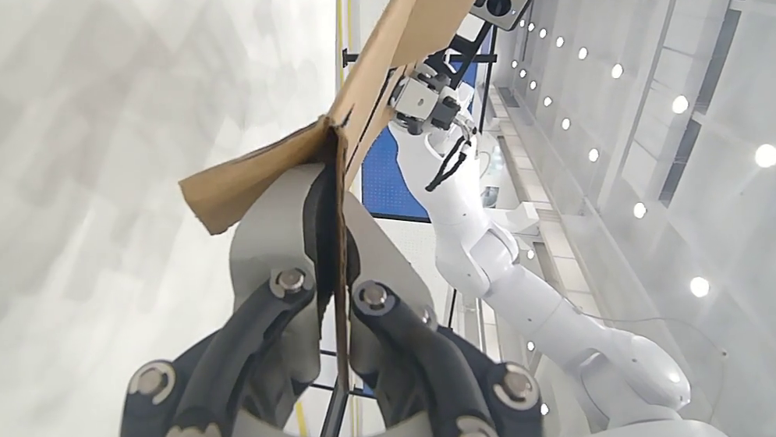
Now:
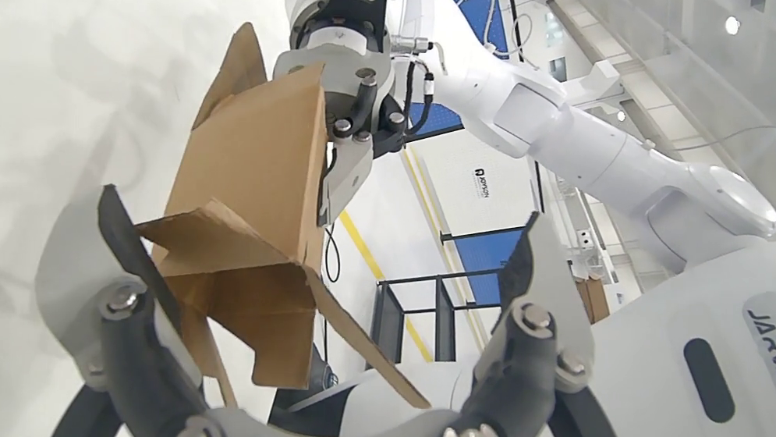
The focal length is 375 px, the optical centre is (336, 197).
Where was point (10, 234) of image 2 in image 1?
[70, 221]
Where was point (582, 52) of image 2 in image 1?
[514, 189]
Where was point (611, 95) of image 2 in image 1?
[527, 233]
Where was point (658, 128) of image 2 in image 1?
[558, 275]
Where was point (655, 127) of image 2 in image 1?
[556, 273]
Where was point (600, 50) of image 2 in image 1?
[529, 192]
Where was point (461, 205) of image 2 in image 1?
hidden
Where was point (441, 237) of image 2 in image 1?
hidden
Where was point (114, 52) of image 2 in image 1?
[214, 62]
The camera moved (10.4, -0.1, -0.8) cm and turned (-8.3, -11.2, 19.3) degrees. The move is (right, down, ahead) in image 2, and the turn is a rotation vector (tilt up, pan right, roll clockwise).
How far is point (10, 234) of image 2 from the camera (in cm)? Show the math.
Match in image 1: (70, 221)
Lens distortion: too large to triangulate
Depth by eye ≈ 21.0 cm
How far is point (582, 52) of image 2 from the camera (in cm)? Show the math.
Match in image 1: (514, 189)
Lens distortion: too large to triangulate
Depth by eye ≈ 524.8 cm
